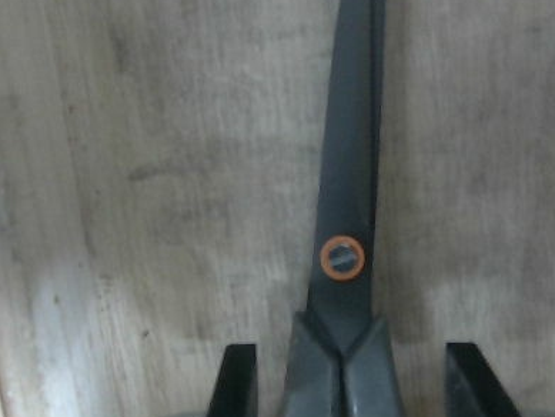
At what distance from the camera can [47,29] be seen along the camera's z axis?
15.8 cm

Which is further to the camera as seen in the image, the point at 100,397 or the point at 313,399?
the point at 100,397

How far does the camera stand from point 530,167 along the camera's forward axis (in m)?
0.16

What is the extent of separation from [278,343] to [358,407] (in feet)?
0.11

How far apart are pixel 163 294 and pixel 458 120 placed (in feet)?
0.28

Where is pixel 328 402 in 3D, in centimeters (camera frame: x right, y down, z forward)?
(1.2, 4.4, 15.1)

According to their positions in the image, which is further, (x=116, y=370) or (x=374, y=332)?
(x=116, y=370)

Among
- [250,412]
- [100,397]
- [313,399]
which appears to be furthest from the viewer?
[100,397]

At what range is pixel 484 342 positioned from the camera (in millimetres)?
171

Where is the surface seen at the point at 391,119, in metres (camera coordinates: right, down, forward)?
(0.027, -0.021, 0.159)

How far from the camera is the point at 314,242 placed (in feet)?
0.52

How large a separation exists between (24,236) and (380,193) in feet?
0.27

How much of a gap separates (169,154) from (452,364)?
0.269ft

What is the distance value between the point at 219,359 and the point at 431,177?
72 mm

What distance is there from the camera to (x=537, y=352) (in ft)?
0.56

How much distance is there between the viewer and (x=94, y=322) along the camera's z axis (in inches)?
6.73

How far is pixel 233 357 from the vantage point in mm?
137

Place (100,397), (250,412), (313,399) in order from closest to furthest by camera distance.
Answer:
1. (250,412)
2. (313,399)
3. (100,397)

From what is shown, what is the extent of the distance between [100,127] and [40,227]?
1.24 inches

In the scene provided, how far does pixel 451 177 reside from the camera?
16.2 centimetres

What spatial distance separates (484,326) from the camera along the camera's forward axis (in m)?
0.17

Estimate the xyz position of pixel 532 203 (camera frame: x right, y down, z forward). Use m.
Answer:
(0.063, -0.001, 0.163)
